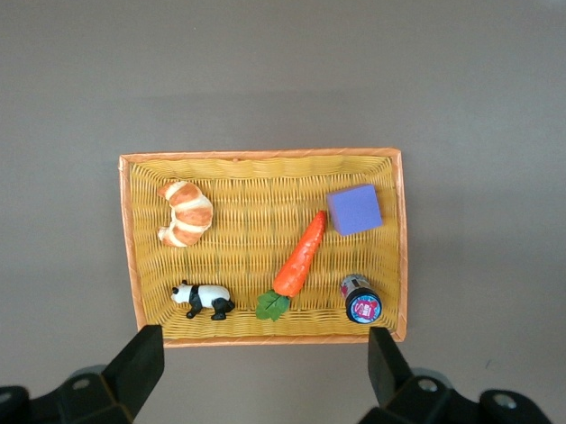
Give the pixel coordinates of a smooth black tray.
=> I don't see the smooth black tray anywhere in the frame.
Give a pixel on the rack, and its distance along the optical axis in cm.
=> No rack in view, so I can't say.
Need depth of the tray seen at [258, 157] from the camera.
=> approximately 48.7 centimetres
